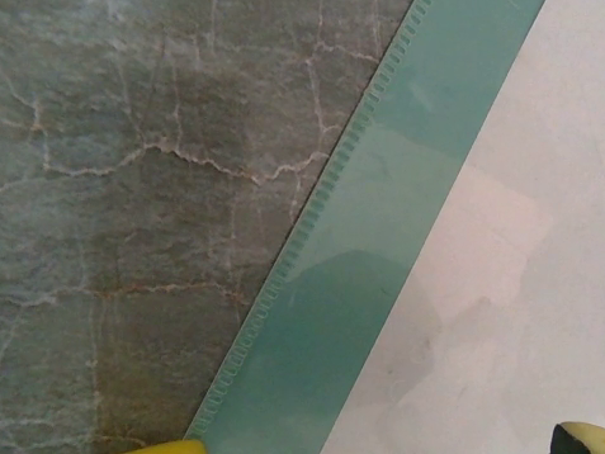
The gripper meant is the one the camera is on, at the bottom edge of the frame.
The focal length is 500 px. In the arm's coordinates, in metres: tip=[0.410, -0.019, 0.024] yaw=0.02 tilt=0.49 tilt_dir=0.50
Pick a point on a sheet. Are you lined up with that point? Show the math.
Sheet: at (604, 188)
Spot straight below the gripper: (351, 419)
Offset right in the image ≈ 0.066 m
Offset up in the image ≈ 0.045 m
Image right, in the arm's axes = (cos(yaw), sin(yaw)) = (cos(0.02), sin(0.02)) = (1.000, 0.020)
Image up, in the arm's axes = (-sin(yaw), cos(yaw)) = (-0.020, 1.000)
Move = offset right × image right + offset up × image up = 0.066 × (1.000, 0.020) + 0.045 × (-0.020, 1.000) = (0.065, 0.046) m
New position = tip + move = (0.410, -0.019) + (0.065, 0.046) = (0.475, 0.027) m
Distance to move = √(0.065² + 0.046²) = 0.080 m
Lined up (within 0.02 m)? 0.080 ≥ 0.02, so no
